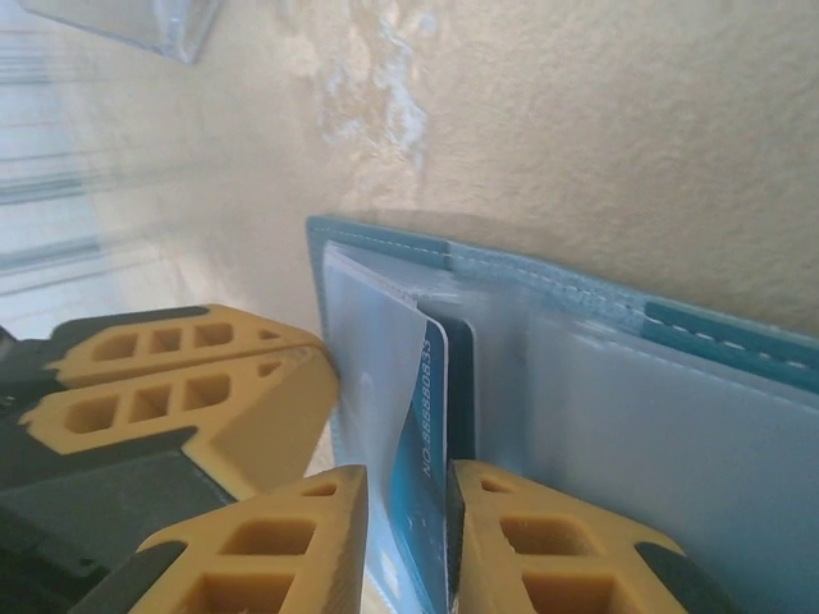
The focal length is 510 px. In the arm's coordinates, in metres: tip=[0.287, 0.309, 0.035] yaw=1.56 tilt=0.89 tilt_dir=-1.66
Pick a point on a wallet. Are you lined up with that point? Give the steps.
Wallet: at (667, 412)
Spot straight below the gripper: (426, 476)
Error right in the image: about 0.034 m
Error up in the image: about 0.028 m
Image right, in the arm's axes = (cos(yaw), sin(yaw)) = (cos(1.56), sin(1.56)) = (0.011, 1.000)
Image up, in the arm's axes = (-sin(yaw), cos(yaw)) = (-1.000, 0.011)
Move = error right * image right + error up * image up = 0.034 * (0.011, 1.000) + 0.028 * (-1.000, 0.011) = (-0.028, 0.034) m
New position = tip + move = (0.287, 0.309) + (-0.028, 0.034) = (0.259, 0.343) m
Distance to move = sqrt((-0.028)^2 + 0.034^2) = 0.044 m
Lined up (within 0.02 m)? 0.044 >= 0.02, so no
